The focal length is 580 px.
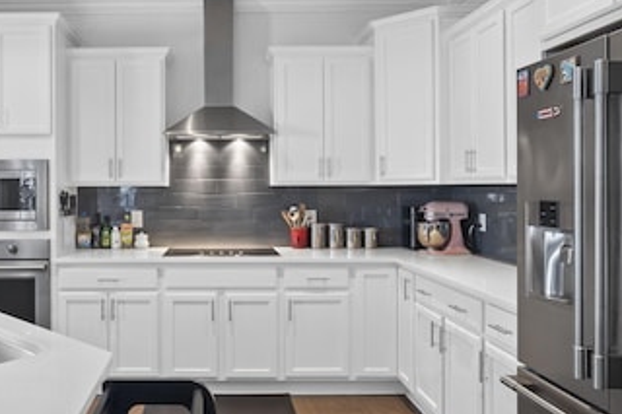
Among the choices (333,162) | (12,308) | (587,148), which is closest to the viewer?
(587,148)

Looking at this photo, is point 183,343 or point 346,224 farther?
point 346,224

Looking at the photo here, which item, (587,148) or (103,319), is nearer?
(587,148)

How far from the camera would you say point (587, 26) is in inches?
74.7

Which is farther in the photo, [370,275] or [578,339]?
[370,275]

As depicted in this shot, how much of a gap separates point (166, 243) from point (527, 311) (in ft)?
9.00

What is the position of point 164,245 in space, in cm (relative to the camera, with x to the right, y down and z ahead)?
(-110, 29, 416)

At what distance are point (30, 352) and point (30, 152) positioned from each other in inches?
89.1

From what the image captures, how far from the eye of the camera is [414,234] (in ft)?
14.1

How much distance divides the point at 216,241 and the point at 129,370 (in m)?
1.16

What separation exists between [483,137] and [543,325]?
1.55 meters

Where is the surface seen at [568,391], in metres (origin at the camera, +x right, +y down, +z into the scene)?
(0.74, 0.55, 1.91)

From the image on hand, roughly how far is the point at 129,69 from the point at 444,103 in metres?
2.07

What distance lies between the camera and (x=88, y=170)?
379 centimetres

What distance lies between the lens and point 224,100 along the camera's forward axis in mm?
4093

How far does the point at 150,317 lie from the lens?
351 centimetres

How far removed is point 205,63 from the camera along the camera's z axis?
160 inches

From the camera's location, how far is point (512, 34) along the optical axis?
302cm

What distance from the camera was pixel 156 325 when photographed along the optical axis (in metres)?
3.52

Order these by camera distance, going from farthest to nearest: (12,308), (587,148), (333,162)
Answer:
(333,162)
(12,308)
(587,148)

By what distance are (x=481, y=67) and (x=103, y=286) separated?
253 centimetres

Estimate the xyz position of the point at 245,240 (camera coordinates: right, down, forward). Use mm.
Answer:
(-506, 245, 4290)

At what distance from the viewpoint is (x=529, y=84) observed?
205cm
